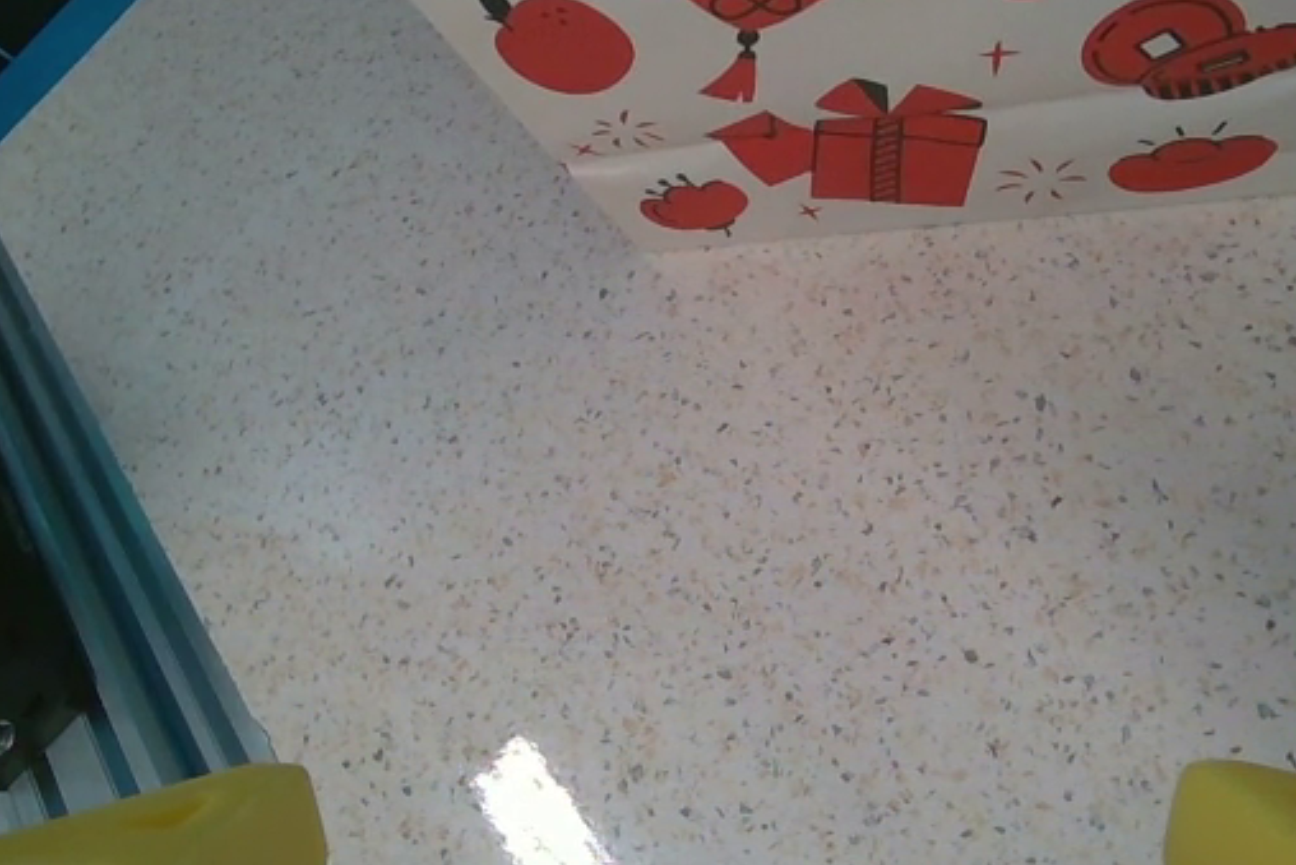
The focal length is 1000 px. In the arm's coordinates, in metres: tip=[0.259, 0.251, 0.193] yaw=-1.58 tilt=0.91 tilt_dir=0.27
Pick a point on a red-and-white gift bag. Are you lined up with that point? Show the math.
Red-and-white gift bag: pixel (776, 29)
Where the gripper would land if lowered vertically: (980, 842)
Error right in the image ≈ -0.017 m
Error up in the image ≈ 0.178 m
Image right, in the arm's axes = (cos(yaw), sin(yaw)) = (cos(-1.58), sin(-1.58)) = (-0.009, -1.000)
Image up, in the arm's axes = (-sin(yaw), cos(yaw)) = (1.000, -0.009)
Move = error right × image right + error up × image up = -0.017 × (-0.009, -1.000) + 0.178 × (1.000, -0.009) = (0.178, 0.015) m
New position = tip + move = (0.259, 0.251) + (0.178, 0.015) = (0.437, 0.266) m
Length of the move = √(0.178² + 0.015²) = 0.179 m
Lined up (within 0.02 m)? 0.179 ≥ 0.02, so no
